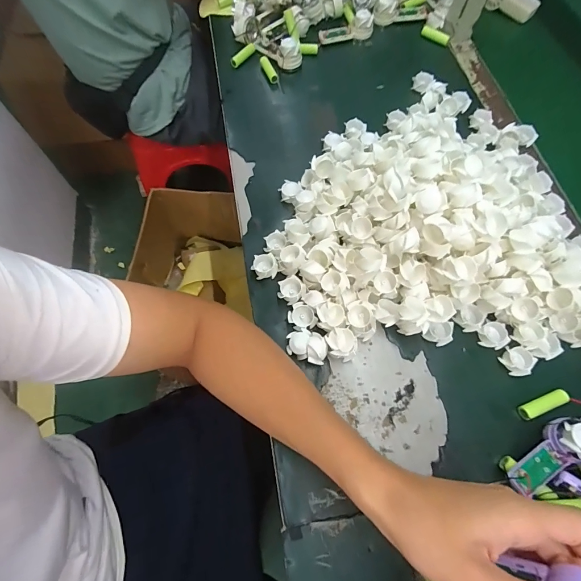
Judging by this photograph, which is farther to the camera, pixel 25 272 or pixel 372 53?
pixel 372 53

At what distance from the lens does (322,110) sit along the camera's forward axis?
0.515 meters

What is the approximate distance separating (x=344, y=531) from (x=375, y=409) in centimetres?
11.5

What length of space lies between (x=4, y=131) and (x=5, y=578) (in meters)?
0.979

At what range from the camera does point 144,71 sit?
0.690 metres

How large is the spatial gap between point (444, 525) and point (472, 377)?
0.198 metres

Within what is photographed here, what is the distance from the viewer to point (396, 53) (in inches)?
22.84

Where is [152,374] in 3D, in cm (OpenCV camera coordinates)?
(-43.9, 26.7, 108.8)

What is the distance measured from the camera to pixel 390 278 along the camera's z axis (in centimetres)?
38.3

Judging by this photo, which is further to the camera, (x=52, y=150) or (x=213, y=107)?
(x=52, y=150)

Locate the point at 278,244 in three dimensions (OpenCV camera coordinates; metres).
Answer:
(-0.015, -0.059, 0.433)

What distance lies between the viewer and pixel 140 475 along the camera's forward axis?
0.483 m

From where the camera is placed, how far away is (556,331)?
0.369 metres

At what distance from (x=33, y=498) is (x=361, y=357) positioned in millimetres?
316

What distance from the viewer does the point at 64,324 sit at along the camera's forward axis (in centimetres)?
23.5

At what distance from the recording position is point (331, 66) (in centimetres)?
56.1

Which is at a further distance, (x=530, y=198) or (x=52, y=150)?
(x=52, y=150)

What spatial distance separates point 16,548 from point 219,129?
774 millimetres

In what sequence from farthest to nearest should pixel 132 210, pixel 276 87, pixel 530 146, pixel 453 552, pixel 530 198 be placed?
pixel 132 210 → pixel 276 87 → pixel 530 146 → pixel 530 198 → pixel 453 552

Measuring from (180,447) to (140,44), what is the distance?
0.734 m

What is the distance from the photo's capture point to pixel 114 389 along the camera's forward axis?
1.054m

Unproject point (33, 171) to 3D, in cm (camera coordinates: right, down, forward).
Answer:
(-69.0, -32.0, 91.9)

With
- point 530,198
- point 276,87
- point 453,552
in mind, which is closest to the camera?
point 453,552
